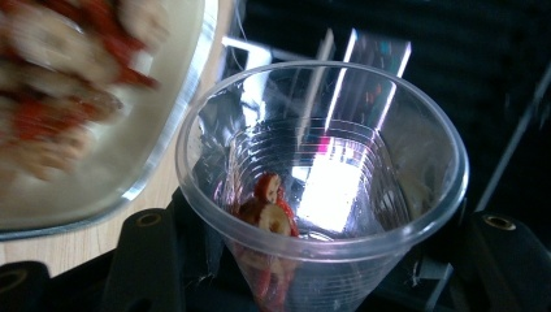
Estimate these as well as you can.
Depth reading at the surface at (199,53)? Round it.
16 centimeters.
How far is the surface at (504,239) from me, looking through this camera? Round it.
6 centimeters.
Could you estimate how far the surface at (104,193) is from the camera? Round it.
13 centimeters.
